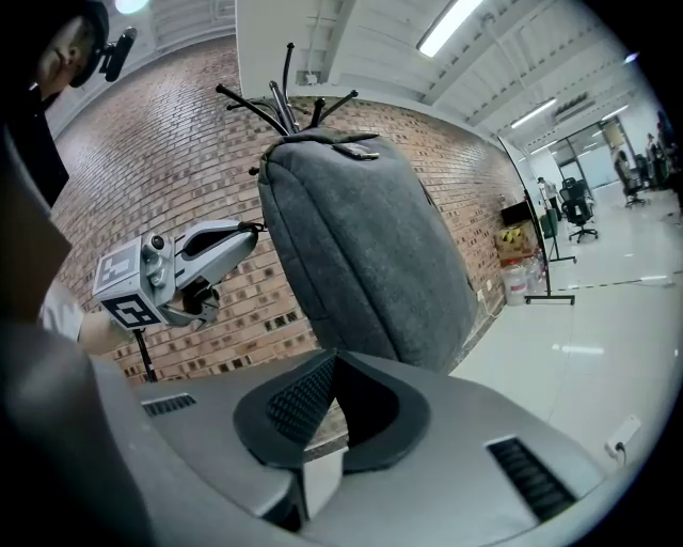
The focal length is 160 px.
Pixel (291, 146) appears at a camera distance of 0.171 m.
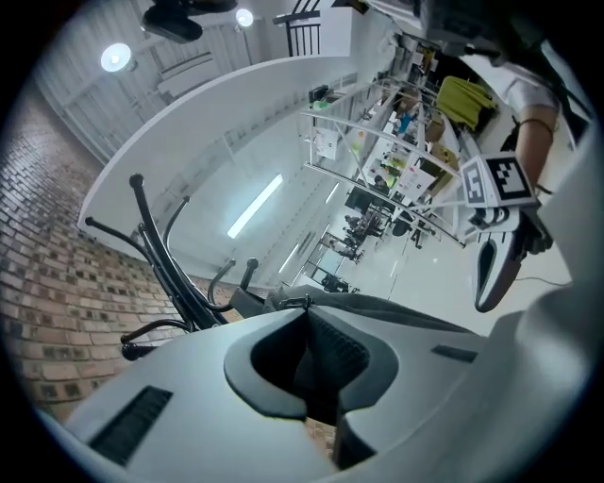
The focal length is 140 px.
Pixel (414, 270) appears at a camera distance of 1.848 m.
